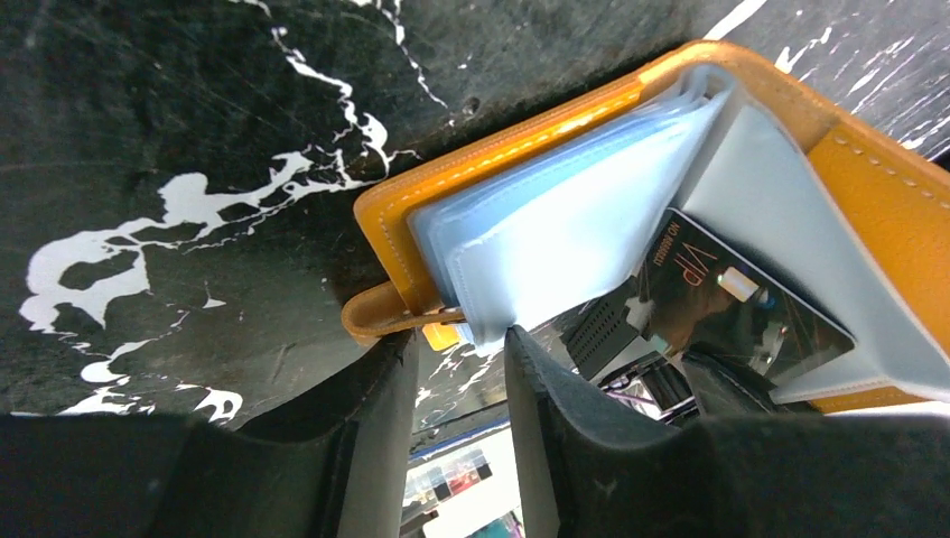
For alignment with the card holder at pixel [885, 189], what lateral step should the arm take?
0.078 meters to the right
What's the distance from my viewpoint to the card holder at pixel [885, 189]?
0.086 meters
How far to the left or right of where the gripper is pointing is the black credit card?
0.075 meters to the right
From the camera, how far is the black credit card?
0.144 meters
